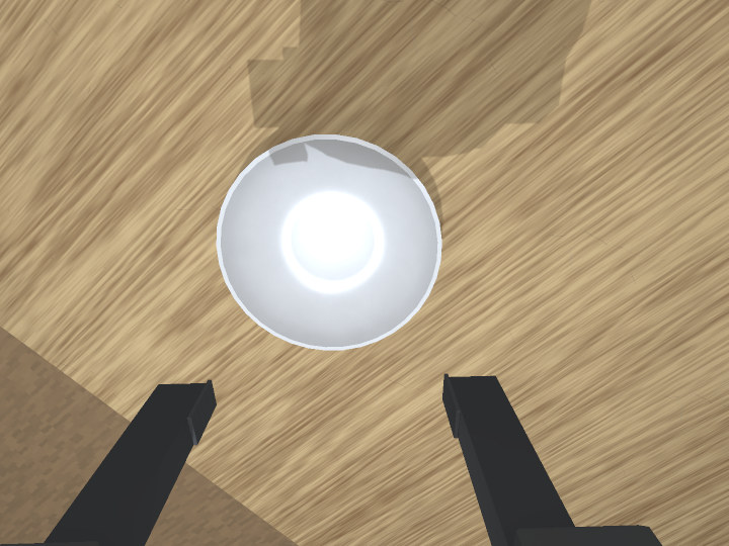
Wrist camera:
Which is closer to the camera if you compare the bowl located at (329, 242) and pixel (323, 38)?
pixel (323, 38)

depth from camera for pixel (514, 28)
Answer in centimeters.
25.4

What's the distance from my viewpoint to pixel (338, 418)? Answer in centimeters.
36.2

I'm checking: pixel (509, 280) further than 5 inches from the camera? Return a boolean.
True

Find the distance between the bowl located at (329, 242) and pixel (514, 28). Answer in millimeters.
192

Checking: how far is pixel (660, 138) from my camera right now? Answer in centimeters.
27.9

